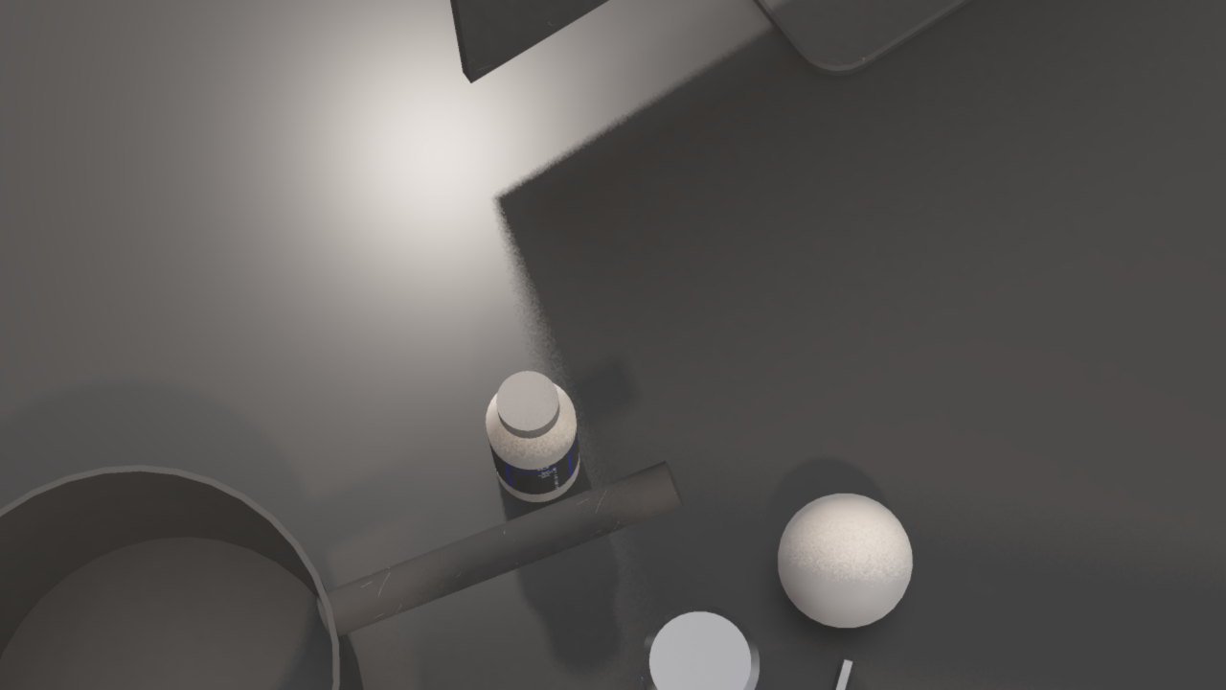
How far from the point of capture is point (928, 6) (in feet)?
3.861

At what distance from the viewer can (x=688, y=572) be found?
108.0 centimetres

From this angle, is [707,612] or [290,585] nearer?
[707,612]

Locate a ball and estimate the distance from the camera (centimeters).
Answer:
(845, 561), 101.4 centimeters

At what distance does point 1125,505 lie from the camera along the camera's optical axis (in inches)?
42.87

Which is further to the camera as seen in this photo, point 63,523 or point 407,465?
point 407,465

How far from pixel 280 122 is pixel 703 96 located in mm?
236

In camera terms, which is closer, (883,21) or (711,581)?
(711,581)

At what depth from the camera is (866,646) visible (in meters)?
1.066

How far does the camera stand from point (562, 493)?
1094 mm

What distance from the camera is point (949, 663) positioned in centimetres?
106.2

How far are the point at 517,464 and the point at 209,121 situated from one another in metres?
0.290

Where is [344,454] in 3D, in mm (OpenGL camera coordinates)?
(-141, -58, -1104)

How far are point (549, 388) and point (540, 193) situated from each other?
179 millimetres

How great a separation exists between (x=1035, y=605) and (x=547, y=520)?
0.278m

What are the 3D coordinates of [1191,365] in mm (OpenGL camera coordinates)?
(307, -11, -1114)

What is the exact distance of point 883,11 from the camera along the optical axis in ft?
3.858

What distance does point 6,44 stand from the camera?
1.187m
